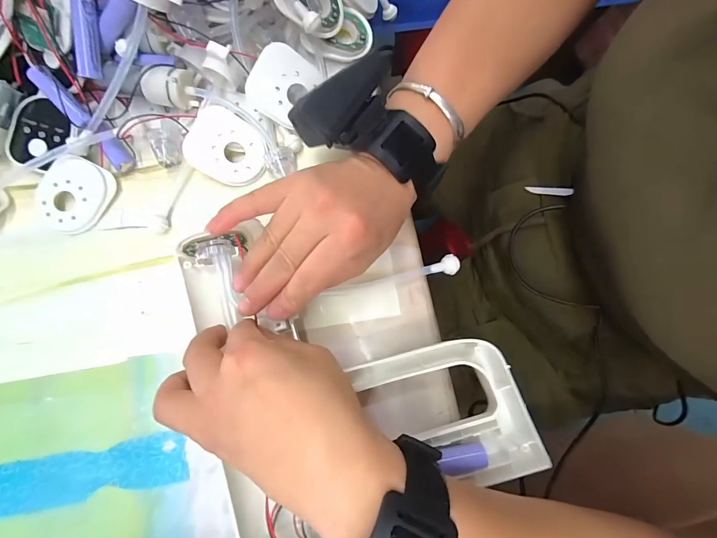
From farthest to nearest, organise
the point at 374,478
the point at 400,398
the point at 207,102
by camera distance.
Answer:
the point at 207,102 → the point at 400,398 → the point at 374,478

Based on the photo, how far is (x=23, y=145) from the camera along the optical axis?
0.895ft

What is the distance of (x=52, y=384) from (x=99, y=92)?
0.221 m

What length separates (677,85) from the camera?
16.4 cm

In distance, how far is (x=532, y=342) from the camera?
1.231 feet

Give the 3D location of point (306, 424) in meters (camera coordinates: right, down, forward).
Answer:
(-0.023, 0.069, 0.159)

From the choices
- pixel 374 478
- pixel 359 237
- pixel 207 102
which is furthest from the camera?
pixel 207 102

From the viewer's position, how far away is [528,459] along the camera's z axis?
21.7cm

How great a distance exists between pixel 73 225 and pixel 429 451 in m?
0.287

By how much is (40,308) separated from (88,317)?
0.034 meters

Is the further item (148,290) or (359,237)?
(148,290)

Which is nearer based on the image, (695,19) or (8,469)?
(695,19)

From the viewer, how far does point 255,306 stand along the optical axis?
0.215m

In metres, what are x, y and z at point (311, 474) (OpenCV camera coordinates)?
(-0.020, 0.089, 0.155)

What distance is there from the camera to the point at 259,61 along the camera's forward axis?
0.257 metres

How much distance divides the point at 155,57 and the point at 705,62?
0.333 meters

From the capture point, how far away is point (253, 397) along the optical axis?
164 mm

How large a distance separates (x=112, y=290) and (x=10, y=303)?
0.069 m

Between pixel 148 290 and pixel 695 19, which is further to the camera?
pixel 148 290

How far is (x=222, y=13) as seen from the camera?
0.878 ft

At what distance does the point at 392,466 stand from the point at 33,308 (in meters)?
0.272

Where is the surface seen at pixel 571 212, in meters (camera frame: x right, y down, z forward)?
(0.177, -0.047, 0.299)

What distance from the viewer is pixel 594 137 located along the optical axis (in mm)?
226
